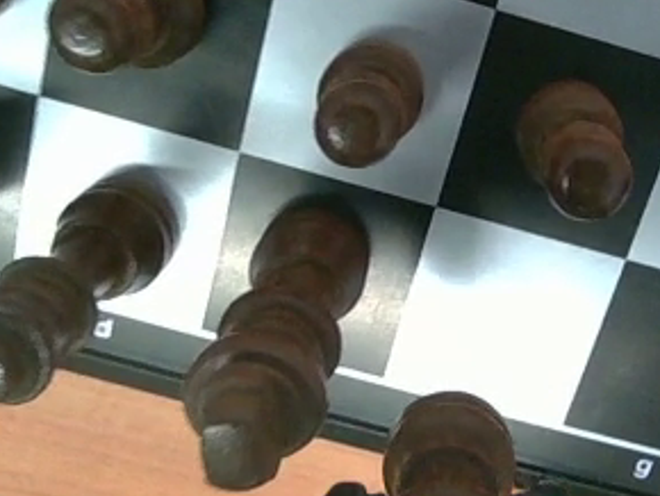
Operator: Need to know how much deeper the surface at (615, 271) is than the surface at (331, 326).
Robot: 0.9 inches
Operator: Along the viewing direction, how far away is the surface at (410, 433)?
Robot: 4.2 inches
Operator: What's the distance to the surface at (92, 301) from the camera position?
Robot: 4.7 inches
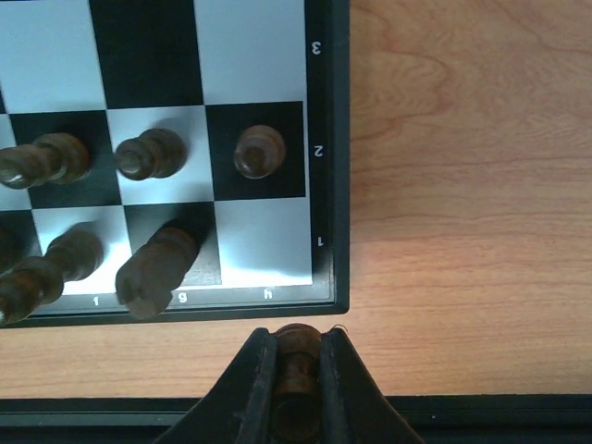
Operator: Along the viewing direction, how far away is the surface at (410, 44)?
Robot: 5.0 inches
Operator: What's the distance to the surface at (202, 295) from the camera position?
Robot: 5.3 inches
